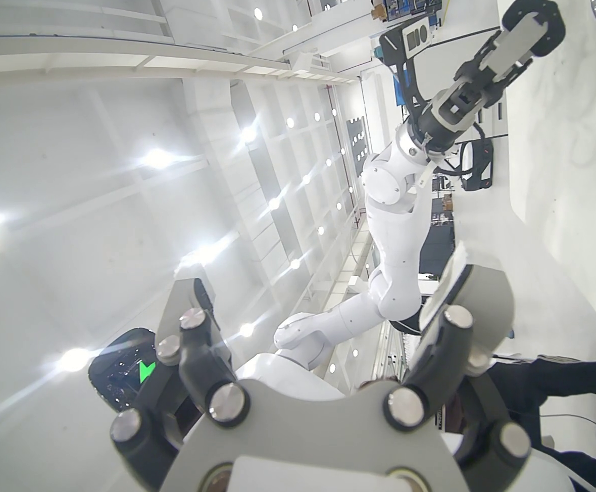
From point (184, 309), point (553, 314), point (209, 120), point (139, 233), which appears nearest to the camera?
point (184, 309)

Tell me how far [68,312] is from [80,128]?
6.701 feet

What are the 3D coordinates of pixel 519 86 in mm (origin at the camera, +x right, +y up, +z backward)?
(440, 315, -421)

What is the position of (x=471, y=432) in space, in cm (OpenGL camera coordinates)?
(5.8, -6.2, -7.5)

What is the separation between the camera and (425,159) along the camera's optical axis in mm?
336

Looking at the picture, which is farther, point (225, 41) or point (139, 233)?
point (225, 41)

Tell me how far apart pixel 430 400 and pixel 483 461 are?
25 mm

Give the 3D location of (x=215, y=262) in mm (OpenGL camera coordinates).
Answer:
(-1353, -253, -4096)

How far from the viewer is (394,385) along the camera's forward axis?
0.069 meters

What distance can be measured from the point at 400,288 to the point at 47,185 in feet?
11.118

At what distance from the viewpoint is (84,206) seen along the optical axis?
262.7cm

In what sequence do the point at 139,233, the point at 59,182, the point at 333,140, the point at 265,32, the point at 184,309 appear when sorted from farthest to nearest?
the point at 333,140, the point at 265,32, the point at 139,233, the point at 59,182, the point at 184,309

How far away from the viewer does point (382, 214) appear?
0.429 meters

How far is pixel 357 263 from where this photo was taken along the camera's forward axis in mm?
7627

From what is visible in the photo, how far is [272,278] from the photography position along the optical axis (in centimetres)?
501.3

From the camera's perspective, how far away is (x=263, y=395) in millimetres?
70

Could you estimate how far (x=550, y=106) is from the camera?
0.322m

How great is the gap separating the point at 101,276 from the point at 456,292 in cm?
356.4

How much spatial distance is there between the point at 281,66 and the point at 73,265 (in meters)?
4.924

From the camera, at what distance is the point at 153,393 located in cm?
8.3

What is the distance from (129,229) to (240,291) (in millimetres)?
2164

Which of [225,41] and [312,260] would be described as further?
[312,260]

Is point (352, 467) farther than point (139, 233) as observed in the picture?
No
